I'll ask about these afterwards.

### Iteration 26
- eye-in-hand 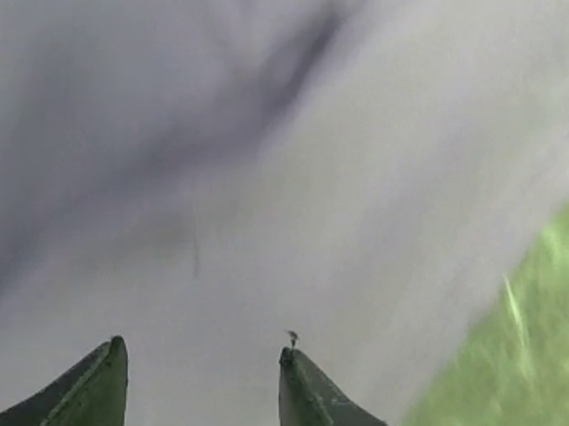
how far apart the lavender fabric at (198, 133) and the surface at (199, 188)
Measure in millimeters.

17 mm

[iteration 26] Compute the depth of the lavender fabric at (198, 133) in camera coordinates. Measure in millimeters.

205 mm


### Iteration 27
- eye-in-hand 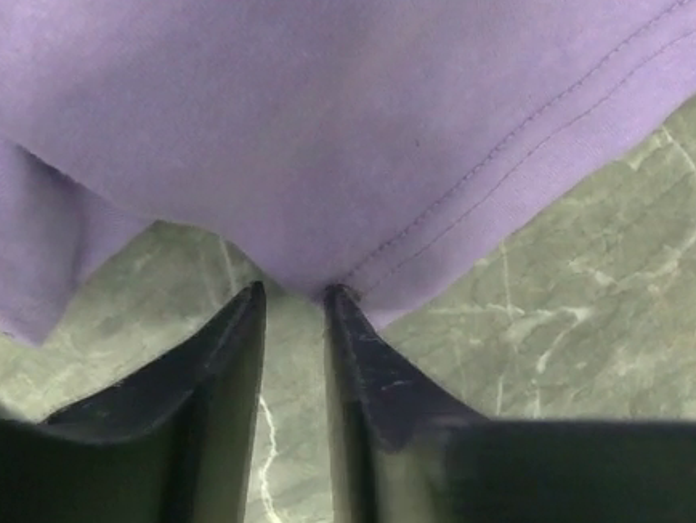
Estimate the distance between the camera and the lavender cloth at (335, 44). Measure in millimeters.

105 mm

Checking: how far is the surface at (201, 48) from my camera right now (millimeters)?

97 mm


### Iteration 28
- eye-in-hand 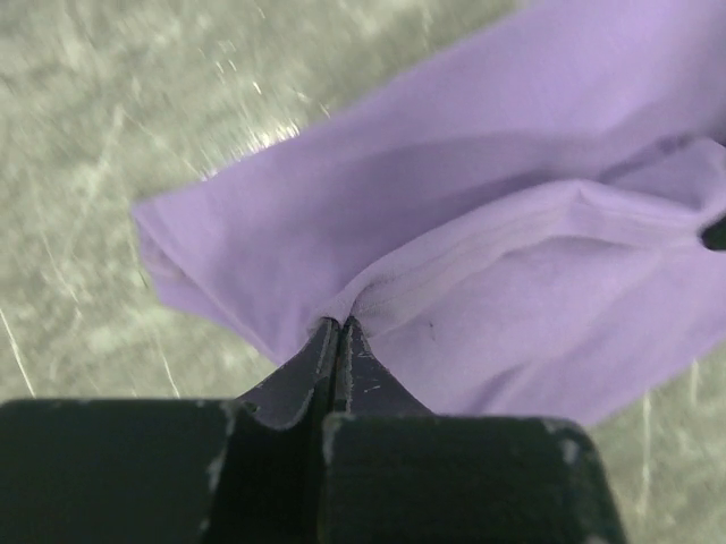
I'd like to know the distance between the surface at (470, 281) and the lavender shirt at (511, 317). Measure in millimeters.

30 mm

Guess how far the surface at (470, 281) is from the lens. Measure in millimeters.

217 mm

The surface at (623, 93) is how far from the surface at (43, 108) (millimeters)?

274 mm


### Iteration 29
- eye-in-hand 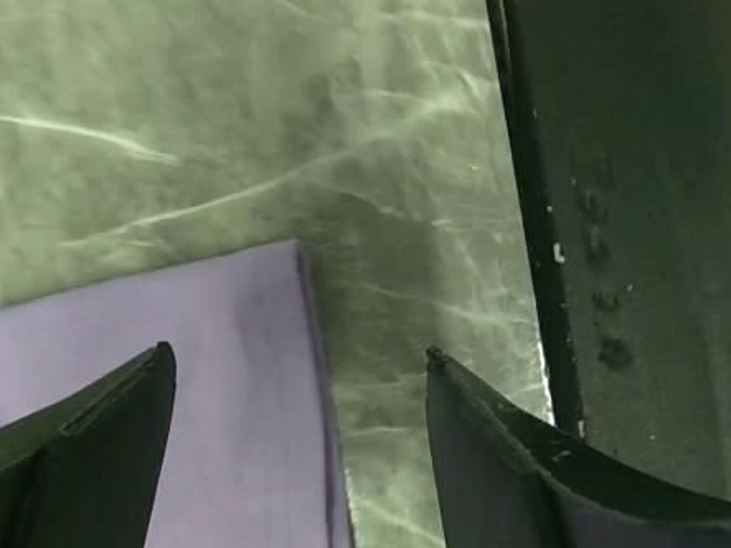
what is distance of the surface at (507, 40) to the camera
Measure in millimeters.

197 mm

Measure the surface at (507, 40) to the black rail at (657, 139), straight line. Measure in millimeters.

52 mm

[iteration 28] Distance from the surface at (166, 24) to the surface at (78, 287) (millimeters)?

136 mm


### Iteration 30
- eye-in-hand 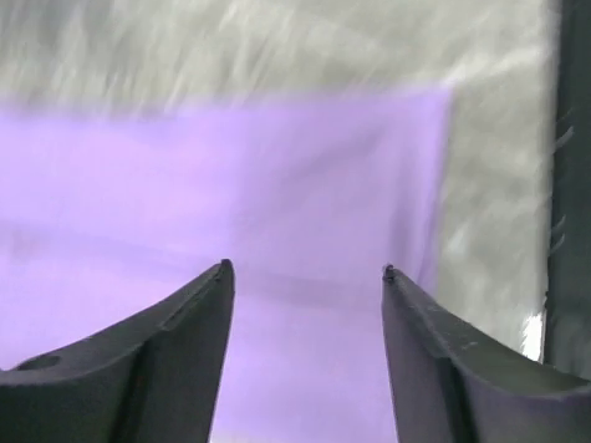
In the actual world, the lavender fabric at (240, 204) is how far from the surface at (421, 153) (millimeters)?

126 mm

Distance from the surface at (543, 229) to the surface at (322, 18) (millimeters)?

202 mm

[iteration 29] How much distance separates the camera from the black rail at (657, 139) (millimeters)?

191 mm

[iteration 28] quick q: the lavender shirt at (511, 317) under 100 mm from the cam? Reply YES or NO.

NO

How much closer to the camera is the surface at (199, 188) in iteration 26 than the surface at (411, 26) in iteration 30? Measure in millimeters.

106 mm

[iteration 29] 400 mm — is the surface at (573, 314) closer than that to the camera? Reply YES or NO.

YES

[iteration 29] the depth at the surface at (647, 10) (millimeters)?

192 mm

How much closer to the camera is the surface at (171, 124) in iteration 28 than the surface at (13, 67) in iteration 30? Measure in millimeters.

207 mm

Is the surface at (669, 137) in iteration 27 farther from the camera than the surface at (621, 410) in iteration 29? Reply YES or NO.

NO

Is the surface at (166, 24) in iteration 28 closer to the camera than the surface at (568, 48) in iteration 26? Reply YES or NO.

YES

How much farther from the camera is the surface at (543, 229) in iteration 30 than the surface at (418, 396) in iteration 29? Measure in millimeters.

79 mm

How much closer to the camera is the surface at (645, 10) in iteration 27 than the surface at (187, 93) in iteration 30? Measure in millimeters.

237 mm

